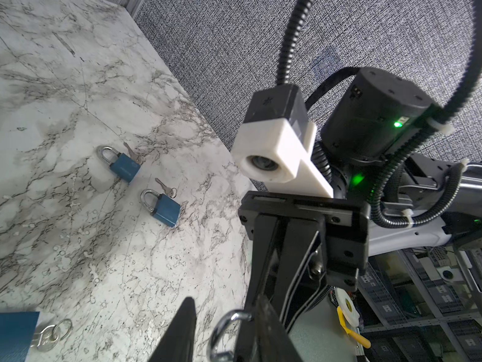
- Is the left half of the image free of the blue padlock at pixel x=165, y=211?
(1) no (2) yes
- 1
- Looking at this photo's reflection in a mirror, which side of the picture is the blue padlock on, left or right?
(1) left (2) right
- 2
